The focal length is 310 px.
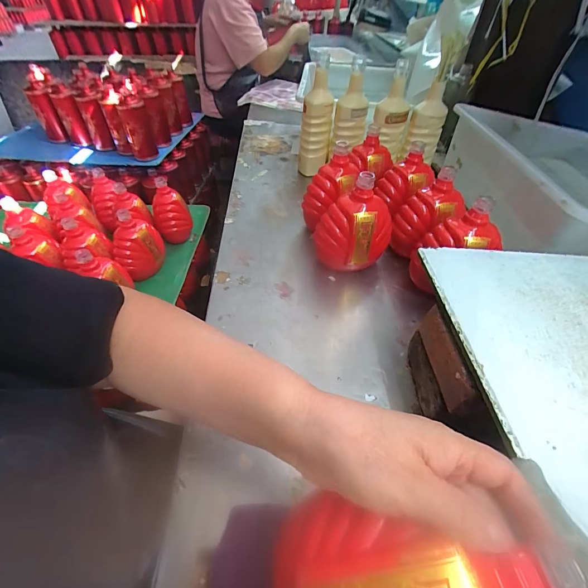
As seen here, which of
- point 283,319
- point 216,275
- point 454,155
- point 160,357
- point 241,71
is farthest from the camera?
point 241,71

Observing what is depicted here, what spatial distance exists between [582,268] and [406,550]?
0.45 meters

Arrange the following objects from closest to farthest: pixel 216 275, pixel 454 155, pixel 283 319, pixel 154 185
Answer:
pixel 283 319 < pixel 216 275 < pixel 454 155 < pixel 154 185

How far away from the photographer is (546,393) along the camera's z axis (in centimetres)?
28.0

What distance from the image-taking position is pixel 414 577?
16.0 centimetres

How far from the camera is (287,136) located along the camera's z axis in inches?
40.99

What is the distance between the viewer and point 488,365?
11.71 inches

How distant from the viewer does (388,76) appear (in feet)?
2.97

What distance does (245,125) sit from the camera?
1026mm

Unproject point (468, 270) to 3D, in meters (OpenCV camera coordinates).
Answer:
(0.225, -0.030, 0.401)

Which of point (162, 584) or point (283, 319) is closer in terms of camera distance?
point (162, 584)

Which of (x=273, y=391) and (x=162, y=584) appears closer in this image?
(x=273, y=391)

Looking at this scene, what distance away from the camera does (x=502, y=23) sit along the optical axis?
2.213 ft

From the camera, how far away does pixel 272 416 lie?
203mm

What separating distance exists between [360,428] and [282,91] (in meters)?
1.46

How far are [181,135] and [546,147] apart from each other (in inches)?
45.97

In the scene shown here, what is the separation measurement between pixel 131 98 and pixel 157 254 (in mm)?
510

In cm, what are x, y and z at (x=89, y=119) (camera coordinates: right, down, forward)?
(-64.8, -55.3, 99.0)

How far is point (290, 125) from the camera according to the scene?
1.09 metres

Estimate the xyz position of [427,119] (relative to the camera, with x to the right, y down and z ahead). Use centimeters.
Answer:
(29.6, -38.9, 69.4)

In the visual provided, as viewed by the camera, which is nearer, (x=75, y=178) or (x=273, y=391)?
(x=273, y=391)

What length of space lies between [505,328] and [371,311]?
208 mm

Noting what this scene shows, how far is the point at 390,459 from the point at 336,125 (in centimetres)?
76.5
